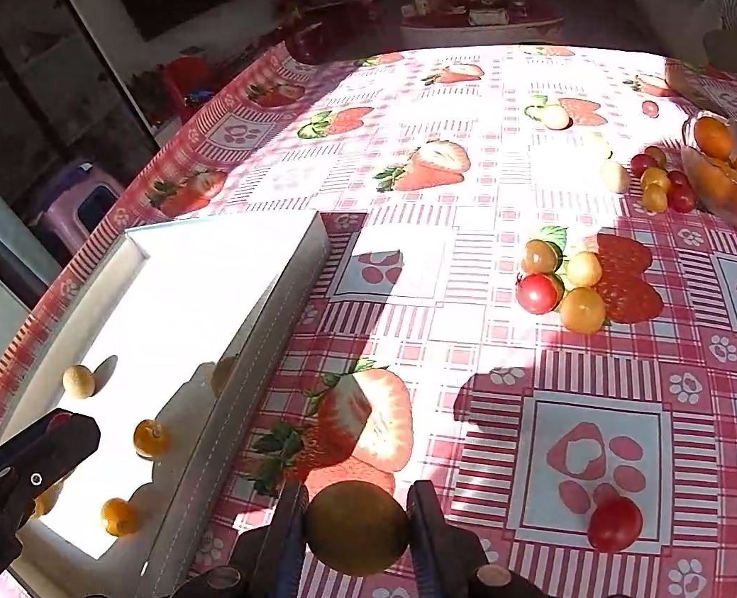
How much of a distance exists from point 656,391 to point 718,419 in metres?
0.037

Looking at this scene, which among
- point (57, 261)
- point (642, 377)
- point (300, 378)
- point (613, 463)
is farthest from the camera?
point (57, 261)

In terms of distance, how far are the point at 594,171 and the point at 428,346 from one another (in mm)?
209

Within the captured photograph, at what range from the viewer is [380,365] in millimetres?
228

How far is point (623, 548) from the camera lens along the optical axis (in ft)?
0.416

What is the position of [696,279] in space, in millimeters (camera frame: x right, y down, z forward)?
(199, -23, 212)

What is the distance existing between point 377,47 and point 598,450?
3.091 metres

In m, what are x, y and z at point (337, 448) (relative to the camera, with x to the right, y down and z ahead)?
(-0.015, 0.071, 0.200)

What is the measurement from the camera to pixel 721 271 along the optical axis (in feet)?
0.695

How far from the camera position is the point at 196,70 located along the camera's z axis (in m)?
1.876

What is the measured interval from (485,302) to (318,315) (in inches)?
3.92

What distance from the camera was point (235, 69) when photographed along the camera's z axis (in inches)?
95.49

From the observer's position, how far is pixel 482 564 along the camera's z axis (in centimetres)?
7.6

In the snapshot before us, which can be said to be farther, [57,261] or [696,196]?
[57,261]

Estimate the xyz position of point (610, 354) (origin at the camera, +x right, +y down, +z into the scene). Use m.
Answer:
(0.123, 0.023, 0.197)

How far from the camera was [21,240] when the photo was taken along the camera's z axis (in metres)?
0.993

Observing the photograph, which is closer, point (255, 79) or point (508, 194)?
point (508, 194)

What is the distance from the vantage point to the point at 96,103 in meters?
1.534

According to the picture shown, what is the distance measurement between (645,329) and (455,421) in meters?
0.118

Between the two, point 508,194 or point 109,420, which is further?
point 508,194

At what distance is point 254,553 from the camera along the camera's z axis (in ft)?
0.264

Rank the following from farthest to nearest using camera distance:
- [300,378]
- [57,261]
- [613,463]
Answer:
[57,261] → [300,378] → [613,463]

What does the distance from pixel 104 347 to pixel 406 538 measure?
0.301 m
